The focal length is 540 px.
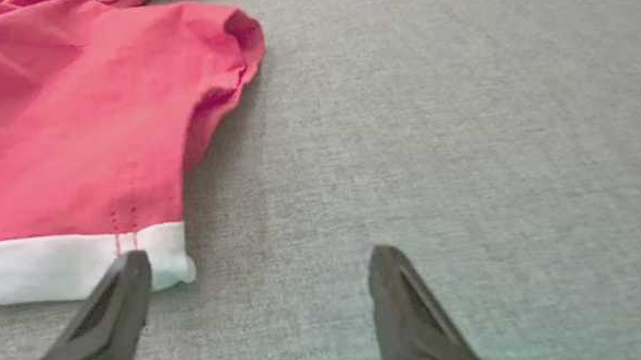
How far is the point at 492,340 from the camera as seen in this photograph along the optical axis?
0.428 ft

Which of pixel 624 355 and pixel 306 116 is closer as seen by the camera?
pixel 624 355

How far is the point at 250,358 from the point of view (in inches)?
5.00

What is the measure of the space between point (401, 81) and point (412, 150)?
42mm

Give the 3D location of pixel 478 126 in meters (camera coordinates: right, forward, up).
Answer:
(0.052, 0.191, 0.018)

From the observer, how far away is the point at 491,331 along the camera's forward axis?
132mm

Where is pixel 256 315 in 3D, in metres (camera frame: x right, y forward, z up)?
(-0.016, 0.135, -0.035)

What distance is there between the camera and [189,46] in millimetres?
222

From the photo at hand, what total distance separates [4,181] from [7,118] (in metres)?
0.04

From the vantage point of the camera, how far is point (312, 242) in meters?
0.15

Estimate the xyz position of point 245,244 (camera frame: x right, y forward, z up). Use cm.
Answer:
(-2.1, 15.3, -1.9)

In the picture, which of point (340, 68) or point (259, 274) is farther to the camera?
point (340, 68)

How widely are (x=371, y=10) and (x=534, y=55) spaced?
0.08 meters

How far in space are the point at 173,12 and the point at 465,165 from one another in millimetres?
136

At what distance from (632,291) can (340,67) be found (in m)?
0.13

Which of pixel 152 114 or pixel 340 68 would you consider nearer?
pixel 152 114

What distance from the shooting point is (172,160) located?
0.467 feet

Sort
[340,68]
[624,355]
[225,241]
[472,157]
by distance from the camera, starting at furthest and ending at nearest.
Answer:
[340,68]
[472,157]
[225,241]
[624,355]

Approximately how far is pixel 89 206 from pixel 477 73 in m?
0.15

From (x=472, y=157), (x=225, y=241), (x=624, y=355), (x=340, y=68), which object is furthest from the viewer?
(x=340, y=68)

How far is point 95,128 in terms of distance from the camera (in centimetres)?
18.3

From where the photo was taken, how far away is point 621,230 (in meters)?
0.15

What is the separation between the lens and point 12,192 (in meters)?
0.15
